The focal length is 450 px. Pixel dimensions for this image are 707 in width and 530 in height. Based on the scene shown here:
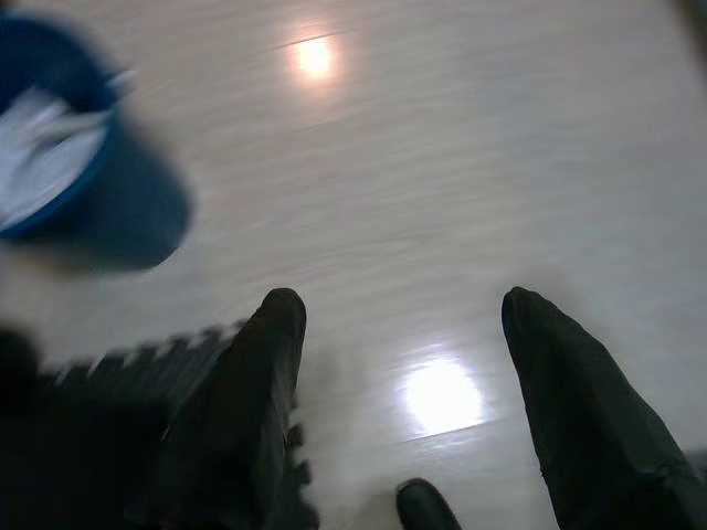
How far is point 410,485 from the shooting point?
58.5 cm

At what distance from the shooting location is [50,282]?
0.80 metres

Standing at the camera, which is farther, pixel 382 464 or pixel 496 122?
pixel 496 122

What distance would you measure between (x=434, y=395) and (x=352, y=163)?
414 millimetres

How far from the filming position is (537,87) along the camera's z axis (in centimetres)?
80.2

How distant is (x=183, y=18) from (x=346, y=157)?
18.23 inches

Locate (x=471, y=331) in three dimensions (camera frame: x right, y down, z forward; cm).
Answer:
(16.5, 10.0, 65.4)

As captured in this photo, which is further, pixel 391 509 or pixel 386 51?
pixel 386 51

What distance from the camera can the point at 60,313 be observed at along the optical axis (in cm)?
78.2

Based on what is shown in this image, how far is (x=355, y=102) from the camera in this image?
823 mm

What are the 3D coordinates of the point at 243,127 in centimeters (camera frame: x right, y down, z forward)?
(-21.0, -25.1, 82.6)

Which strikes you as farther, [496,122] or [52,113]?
[496,122]

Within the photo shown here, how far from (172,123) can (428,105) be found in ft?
1.56

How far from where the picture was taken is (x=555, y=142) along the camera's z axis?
0.79 meters

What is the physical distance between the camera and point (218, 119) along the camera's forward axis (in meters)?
0.83

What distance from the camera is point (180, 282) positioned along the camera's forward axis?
760 mm

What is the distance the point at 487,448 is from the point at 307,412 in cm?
25.2

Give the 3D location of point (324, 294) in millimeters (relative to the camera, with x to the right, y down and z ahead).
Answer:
(-52, 48, 704)

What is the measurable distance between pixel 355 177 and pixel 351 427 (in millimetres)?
413

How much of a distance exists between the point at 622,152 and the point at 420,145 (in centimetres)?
35.7

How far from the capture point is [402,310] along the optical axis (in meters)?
0.68
